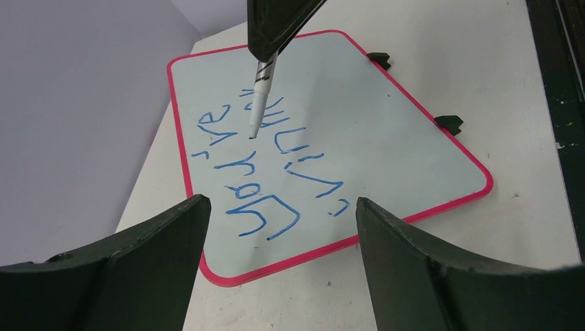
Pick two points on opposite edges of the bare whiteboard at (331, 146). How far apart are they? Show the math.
Actual size ≈ 27.3 cm
Endpoints: (184, 175), (436, 127)
Size in the image = sqrt((436 - 184)^2 + (175 - 127)^2) = 257 px
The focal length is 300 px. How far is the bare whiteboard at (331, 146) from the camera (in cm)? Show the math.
Distance from the camera = focal length * actual size / size in the image = 300 * 27.3 / 257 = 31.9 cm
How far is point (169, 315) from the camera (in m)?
0.105
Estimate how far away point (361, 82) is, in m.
0.386
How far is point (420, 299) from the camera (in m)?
0.073
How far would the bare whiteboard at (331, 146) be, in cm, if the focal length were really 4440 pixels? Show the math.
Distance from the camera = focal length * actual size / size in the image = 4440 * 27.3 / 257 = 471.6 cm
